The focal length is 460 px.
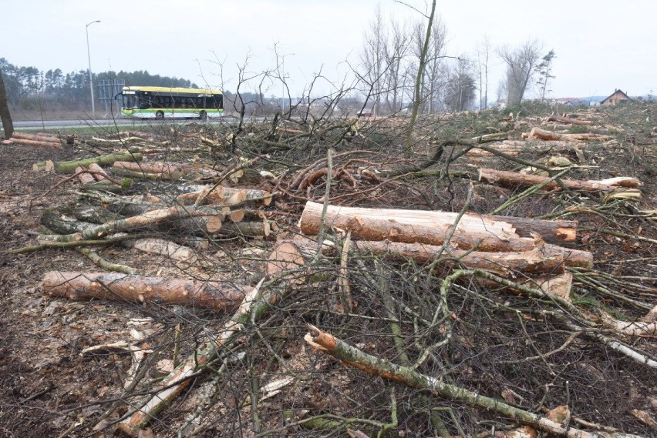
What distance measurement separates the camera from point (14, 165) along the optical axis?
1064 cm

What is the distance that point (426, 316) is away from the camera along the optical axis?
120 inches

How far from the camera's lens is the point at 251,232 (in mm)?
5496

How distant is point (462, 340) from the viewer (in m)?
3.06

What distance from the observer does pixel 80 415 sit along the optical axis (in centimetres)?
280

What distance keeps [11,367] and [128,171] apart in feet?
17.5

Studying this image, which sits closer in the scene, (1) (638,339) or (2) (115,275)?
(1) (638,339)

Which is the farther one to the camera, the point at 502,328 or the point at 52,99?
the point at 52,99

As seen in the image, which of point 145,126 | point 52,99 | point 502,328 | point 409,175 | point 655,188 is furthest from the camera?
point 52,99

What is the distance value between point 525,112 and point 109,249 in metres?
21.3

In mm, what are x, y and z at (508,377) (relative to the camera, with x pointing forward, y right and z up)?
(2916, 1132, -999)

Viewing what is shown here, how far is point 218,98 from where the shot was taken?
10508 millimetres

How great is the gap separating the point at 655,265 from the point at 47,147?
13998 millimetres

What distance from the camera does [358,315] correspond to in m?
2.96

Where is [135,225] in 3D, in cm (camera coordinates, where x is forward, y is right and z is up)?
(533, -222, -8)

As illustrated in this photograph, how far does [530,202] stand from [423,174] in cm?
145

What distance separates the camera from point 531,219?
443cm

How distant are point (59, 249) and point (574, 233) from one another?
5.54 m

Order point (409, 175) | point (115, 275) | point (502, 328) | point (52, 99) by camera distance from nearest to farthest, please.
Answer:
point (502, 328)
point (115, 275)
point (409, 175)
point (52, 99)

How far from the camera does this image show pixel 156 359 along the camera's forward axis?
10.7 ft

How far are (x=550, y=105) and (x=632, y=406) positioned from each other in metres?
27.6

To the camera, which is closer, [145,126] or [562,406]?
[562,406]

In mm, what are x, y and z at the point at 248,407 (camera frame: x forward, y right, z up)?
(2773, -477, -1130)
